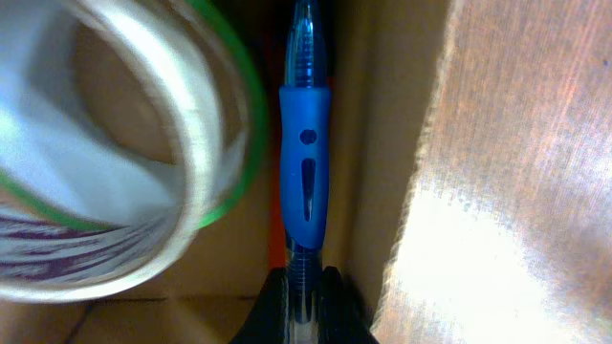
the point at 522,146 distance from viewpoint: 16.5 cm.
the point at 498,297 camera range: 22.2 cm.
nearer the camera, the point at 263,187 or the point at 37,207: The point at 37,207.
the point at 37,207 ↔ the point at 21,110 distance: 3.4 cm.
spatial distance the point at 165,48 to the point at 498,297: 25.7 cm.
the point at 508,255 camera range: 20.3 cm.
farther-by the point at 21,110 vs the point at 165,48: 3.6 cm.
